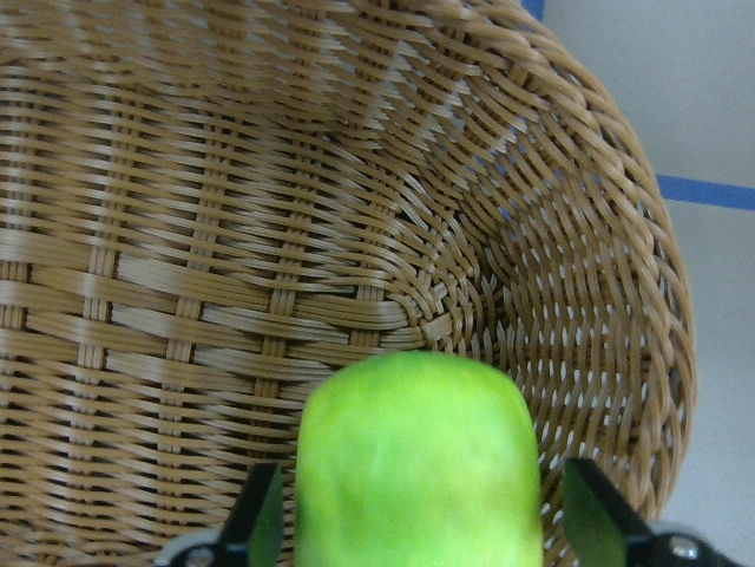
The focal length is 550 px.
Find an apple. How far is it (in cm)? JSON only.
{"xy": [418, 473], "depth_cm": 14.3}
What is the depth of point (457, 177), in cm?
21.2
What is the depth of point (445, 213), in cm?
22.3
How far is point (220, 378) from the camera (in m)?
0.211
